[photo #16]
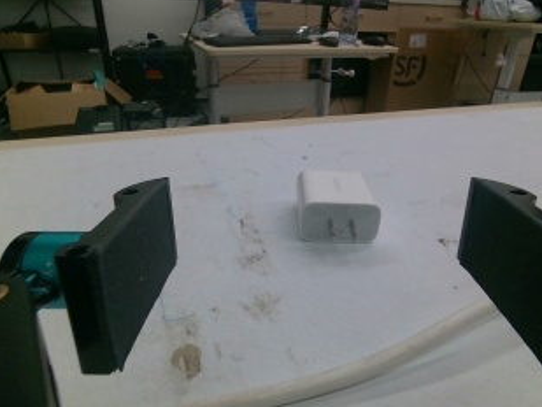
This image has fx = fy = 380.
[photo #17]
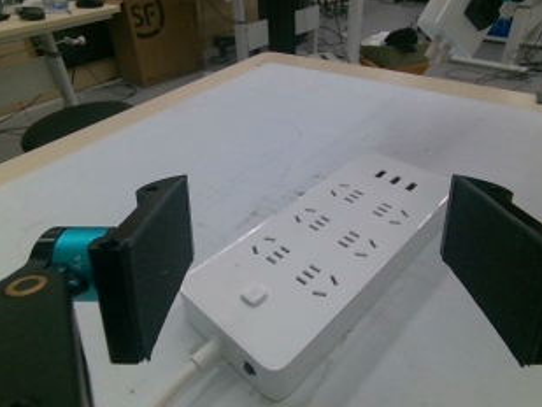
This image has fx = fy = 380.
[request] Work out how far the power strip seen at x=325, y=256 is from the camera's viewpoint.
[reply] 24.2 cm
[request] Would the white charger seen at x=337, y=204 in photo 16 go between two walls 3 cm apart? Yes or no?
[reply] no
